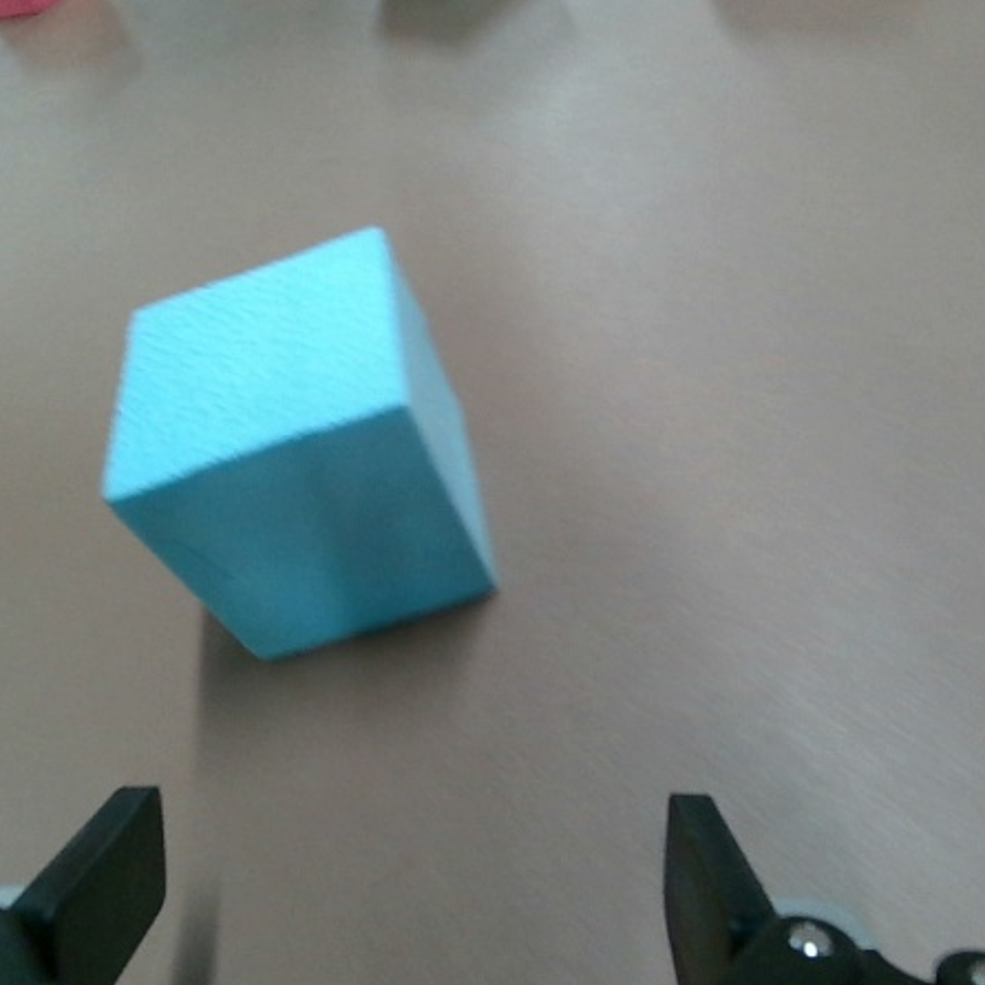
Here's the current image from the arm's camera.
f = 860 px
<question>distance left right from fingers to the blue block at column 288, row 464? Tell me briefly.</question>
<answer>From here, 2.4 centimetres left.</answer>
